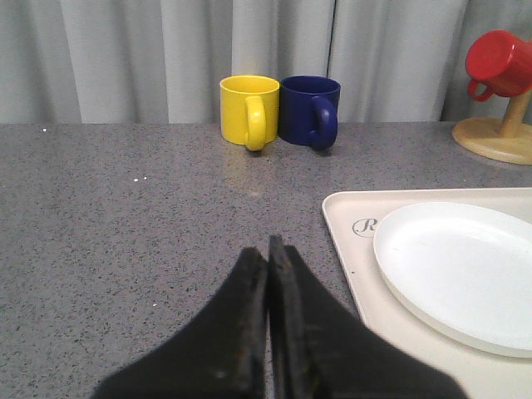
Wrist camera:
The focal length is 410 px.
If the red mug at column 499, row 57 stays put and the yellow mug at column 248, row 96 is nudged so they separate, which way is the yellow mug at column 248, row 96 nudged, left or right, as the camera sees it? Left.
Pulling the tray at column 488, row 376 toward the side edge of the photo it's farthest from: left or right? Left.
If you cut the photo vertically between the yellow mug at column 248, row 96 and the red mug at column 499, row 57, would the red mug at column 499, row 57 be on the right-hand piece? Yes.
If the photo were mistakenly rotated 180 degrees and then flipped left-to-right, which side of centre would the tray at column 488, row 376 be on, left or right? Right.
